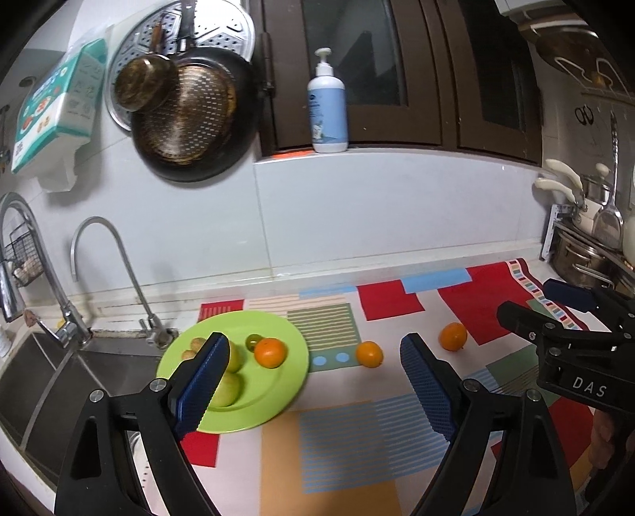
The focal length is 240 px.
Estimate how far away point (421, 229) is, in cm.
42.8
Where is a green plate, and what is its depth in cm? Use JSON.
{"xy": [268, 389], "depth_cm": 27.1}
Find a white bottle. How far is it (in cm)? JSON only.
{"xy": [327, 92], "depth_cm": 30.6}
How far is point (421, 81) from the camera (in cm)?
34.7
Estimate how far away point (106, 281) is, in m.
0.413
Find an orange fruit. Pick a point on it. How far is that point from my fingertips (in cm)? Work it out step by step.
Where the fingertips would meet: pixel (314, 333), depth ≈ 13.1 cm
Orange fruit: pixel (270, 351), depth ≈ 29.1 cm
Forward = object depth − fingertip depth = 29.1 − 13.1 = 16.0 cm
Right of the fingertips ≈ -5.6 cm
Down from the fingertips ≈ 6.8 cm
Distance = √(forward² + right² + down²) = √(16.0² + (-5.6)² + 6.8²) = 18.3 cm
